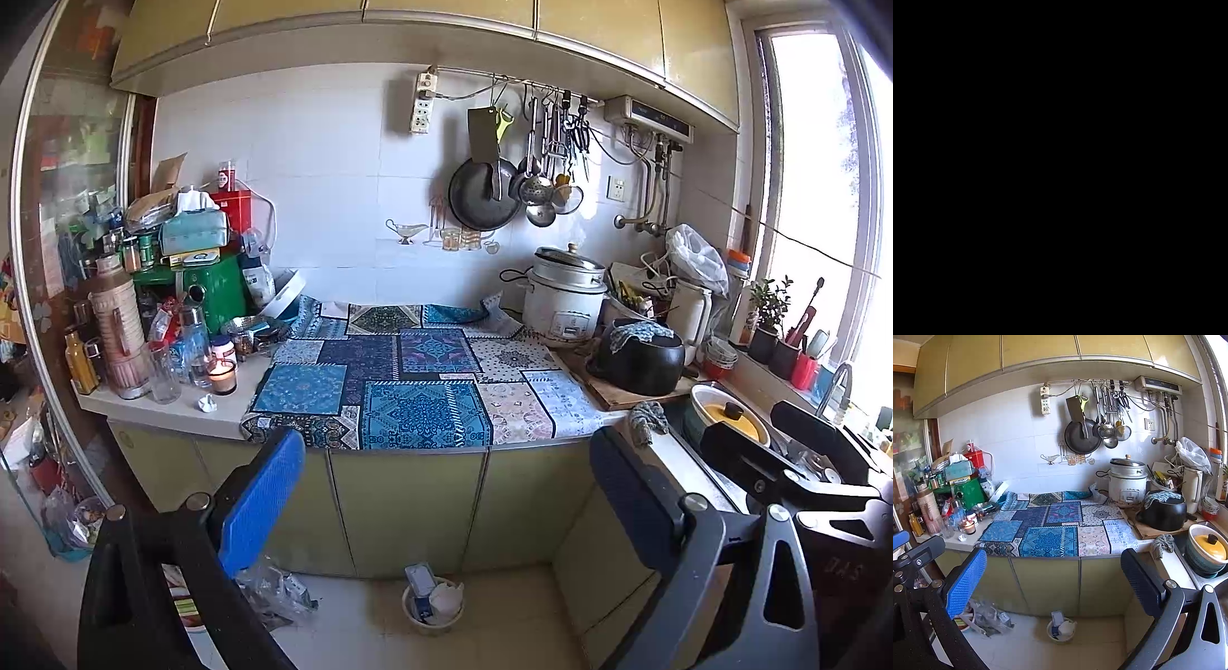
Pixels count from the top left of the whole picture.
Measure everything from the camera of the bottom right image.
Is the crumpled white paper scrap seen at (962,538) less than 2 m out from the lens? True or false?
true
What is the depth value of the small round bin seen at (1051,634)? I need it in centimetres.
72.8 cm
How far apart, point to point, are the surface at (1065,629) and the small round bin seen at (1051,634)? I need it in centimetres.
10.1 cm
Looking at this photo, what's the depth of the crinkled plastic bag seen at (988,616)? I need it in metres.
0.780 m
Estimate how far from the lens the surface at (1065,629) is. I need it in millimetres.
729 mm
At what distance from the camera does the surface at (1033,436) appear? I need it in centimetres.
99.4 cm
